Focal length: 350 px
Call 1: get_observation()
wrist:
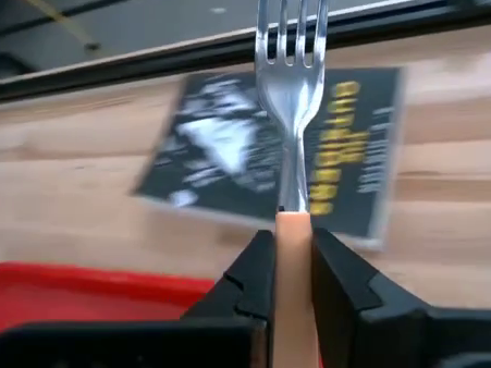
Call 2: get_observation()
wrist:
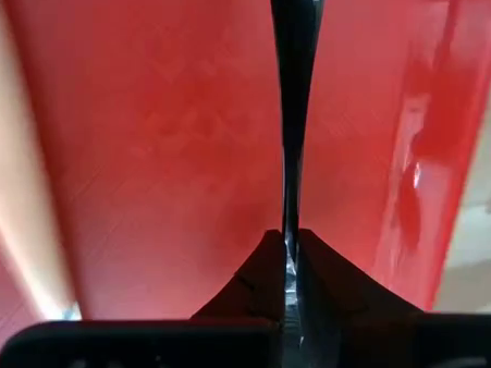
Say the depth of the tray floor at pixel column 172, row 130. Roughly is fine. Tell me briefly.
12 cm, roughly.
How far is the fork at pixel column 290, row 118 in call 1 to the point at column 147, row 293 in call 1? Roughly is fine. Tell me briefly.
Best guess: 25 cm.
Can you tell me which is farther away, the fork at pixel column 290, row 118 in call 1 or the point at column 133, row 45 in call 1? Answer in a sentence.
My answer is the point at column 133, row 45 in call 1.
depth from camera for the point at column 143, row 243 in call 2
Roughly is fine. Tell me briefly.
Approximately 13 cm.
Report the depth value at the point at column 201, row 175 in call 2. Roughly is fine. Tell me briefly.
Roughly 13 cm.
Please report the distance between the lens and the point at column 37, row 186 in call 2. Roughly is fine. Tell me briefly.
About 11 cm.
